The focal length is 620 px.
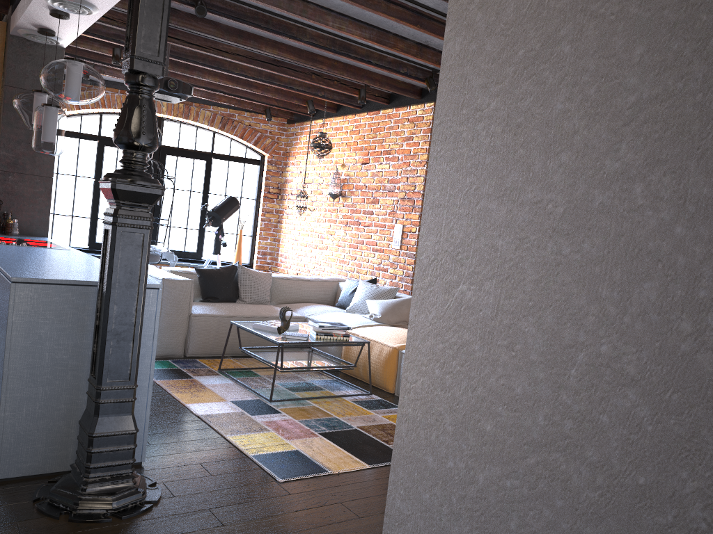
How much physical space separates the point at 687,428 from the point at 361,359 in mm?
4431

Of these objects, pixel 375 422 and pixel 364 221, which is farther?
pixel 364 221

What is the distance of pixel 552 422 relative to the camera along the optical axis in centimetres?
65

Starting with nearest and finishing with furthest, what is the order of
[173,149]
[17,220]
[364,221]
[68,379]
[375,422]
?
[68,379], [375,422], [17,220], [364,221], [173,149]

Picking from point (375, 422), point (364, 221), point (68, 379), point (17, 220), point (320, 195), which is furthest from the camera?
point (320, 195)

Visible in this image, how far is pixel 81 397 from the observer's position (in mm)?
2650

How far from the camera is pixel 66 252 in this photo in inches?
155

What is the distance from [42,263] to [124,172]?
1.07 m

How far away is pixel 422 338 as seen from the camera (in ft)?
2.70

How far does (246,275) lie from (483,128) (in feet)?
17.2

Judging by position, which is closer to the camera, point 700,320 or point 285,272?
point 700,320

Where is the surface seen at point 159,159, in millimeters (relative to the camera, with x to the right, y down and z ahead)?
(-2648, -1502, 8312)

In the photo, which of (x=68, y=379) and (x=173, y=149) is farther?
(x=173, y=149)

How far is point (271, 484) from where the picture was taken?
9.16ft

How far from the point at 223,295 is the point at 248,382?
4.66ft

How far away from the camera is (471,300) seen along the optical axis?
0.76 meters

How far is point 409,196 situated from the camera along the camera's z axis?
6.38 m

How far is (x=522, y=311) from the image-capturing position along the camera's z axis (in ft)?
2.28

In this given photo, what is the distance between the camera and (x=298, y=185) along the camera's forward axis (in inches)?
323

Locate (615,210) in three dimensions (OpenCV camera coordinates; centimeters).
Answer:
(26, -6, 61)

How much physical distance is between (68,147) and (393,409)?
1700 inches

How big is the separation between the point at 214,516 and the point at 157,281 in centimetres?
290

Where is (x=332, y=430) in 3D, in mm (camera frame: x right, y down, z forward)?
(-141, 939, 3626)
